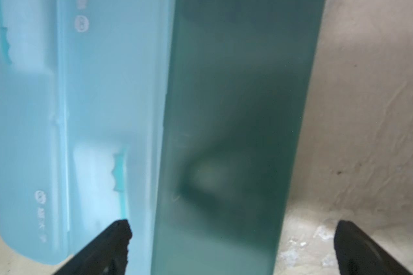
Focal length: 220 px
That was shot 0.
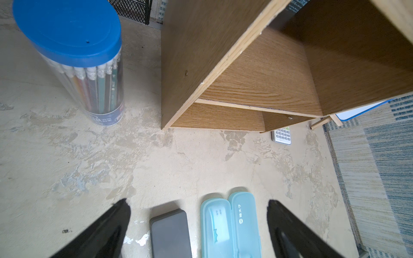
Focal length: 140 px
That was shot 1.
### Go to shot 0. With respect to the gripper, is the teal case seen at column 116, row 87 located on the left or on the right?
left

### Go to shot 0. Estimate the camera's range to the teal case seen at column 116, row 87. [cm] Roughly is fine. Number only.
13

